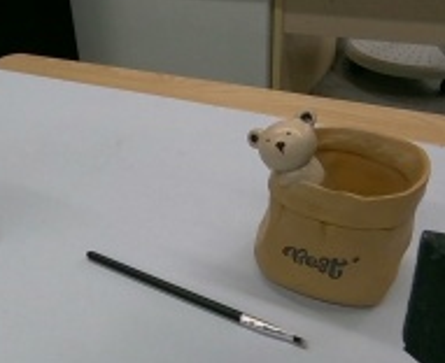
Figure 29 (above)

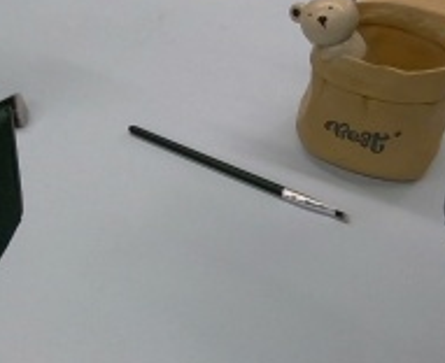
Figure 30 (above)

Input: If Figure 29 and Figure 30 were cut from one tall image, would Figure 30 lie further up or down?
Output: down
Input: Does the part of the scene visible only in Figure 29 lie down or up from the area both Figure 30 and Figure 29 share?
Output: up
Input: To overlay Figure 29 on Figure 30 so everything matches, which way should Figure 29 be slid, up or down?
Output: up
